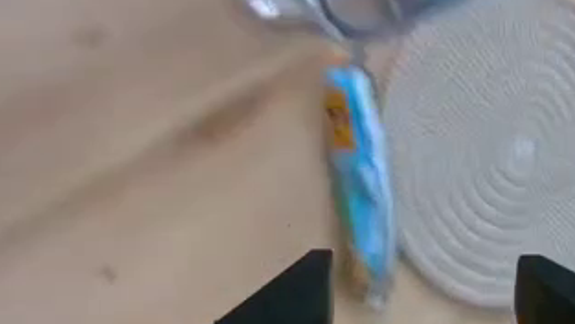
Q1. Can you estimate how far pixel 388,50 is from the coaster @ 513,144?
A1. ~0.110 m.

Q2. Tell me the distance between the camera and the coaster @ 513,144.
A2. ~0.367 m.

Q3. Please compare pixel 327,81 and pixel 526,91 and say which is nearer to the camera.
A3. Pixel 327,81.

